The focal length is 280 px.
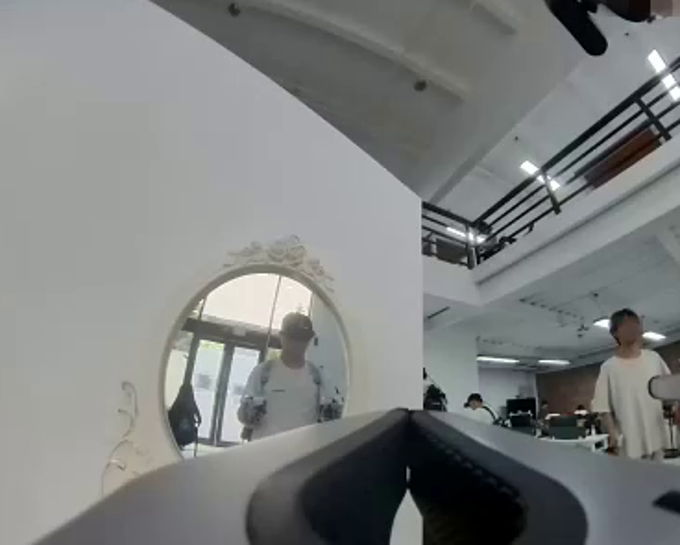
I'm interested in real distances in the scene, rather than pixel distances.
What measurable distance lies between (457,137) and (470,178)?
82.8cm

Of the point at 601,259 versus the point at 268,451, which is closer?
the point at 268,451

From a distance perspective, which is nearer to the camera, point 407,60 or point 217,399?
point 217,399

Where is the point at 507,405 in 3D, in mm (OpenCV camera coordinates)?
(3175, 2666, 4478)

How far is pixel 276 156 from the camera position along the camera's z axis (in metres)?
0.974

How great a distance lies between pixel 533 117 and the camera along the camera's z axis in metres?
3.375

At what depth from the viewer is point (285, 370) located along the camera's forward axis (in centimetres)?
71.9

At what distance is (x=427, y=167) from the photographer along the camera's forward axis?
5.180 m

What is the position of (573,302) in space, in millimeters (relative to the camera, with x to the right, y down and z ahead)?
(3319, 430, 3099)

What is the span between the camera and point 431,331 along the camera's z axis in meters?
4.084

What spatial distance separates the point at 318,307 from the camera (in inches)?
32.06

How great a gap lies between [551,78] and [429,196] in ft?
9.809

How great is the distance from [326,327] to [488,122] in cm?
458.1

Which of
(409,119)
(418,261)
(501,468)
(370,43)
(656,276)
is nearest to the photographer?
(501,468)

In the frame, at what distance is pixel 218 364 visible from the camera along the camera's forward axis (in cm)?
67.7

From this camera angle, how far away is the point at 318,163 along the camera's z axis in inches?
40.43

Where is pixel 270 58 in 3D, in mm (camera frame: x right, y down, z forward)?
(-1264, -3437, 3957)

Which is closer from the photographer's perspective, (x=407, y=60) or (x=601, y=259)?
(x=601, y=259)

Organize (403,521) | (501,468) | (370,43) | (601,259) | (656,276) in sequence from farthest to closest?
(370,43) → (656,276) → (601,259) → (403,521) → (501,468)

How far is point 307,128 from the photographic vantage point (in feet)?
3.587

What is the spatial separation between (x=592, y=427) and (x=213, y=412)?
19.663 feet

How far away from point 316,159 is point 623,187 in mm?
2327

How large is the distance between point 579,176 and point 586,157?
371 mm
